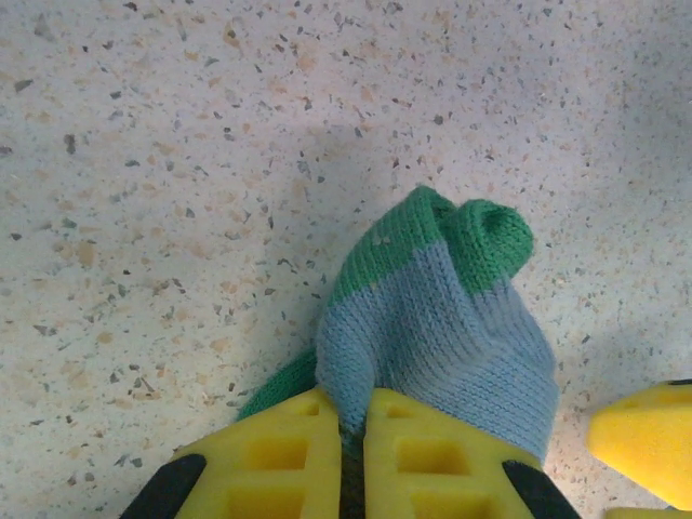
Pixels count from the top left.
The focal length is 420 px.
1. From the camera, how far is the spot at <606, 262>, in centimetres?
About 17.9 cm.
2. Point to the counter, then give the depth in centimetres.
<163, 162>, 10.2 cm
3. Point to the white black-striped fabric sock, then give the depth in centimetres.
Not visible.
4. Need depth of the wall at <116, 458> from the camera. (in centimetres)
Not in frame.
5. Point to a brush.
No brush in this image.
